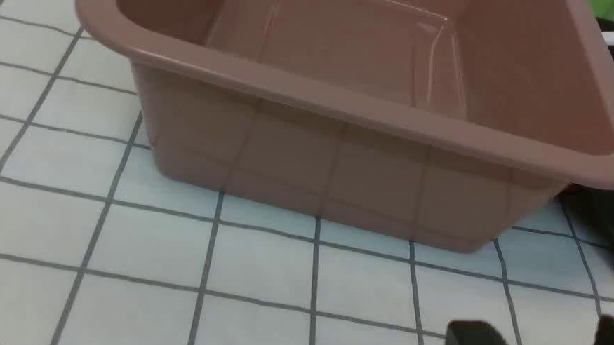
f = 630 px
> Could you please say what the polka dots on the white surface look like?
It actually has dark grid lines, not polka dots.
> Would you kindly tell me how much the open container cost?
Sorry, the photo can't show its price.
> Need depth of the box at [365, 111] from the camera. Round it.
about 22 cm
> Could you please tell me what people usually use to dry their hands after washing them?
A towel.
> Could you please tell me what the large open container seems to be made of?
Smooth, glossy plastic.
